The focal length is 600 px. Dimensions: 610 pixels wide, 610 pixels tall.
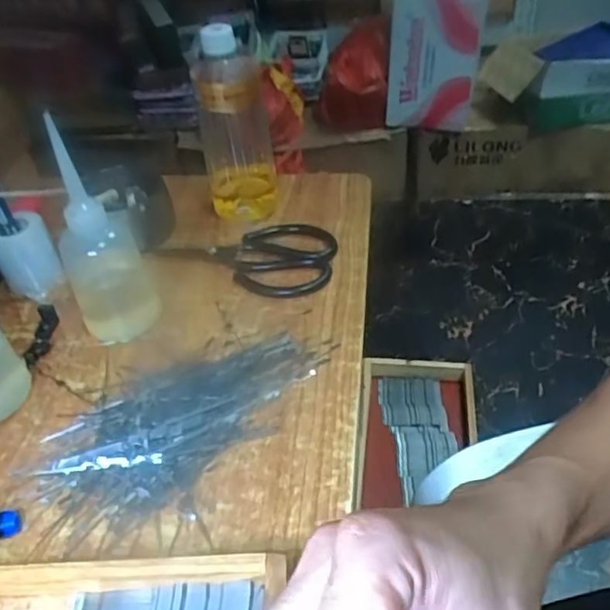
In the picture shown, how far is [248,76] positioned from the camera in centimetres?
56.3

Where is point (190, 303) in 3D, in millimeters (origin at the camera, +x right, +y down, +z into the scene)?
(-103, -1, 538)

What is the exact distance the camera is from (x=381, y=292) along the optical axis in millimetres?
1670

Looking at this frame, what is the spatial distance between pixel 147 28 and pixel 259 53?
417mm

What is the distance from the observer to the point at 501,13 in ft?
6.904

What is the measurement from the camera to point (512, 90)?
185.4 cm

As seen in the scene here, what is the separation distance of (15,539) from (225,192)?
388 millimetres

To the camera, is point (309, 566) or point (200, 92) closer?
point (309, 566)

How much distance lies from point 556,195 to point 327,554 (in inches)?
78.42

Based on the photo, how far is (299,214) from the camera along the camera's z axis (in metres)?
0.639

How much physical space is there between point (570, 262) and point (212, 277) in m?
1.455

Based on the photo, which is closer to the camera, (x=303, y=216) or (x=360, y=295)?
(x=360, y=295)

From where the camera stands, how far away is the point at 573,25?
199.2cm

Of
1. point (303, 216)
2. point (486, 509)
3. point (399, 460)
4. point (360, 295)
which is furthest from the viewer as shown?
point (399, 460)

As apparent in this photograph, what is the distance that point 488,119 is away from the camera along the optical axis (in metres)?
1.874

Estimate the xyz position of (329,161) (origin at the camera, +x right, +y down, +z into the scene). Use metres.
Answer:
(0.076, -0.450, 1.878)

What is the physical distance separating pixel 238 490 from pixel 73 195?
0.241 metres

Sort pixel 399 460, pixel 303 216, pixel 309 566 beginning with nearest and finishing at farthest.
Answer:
pixel 309 566 → pixel 303 216 → pixel 399 460

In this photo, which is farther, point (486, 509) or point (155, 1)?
point (155, 1)

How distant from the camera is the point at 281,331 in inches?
19.62

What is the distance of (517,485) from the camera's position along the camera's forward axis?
0.871 ft

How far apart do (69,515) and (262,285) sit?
0.807ft

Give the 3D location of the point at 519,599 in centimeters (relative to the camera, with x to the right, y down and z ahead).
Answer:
(7.6, 10.5, 21.3)
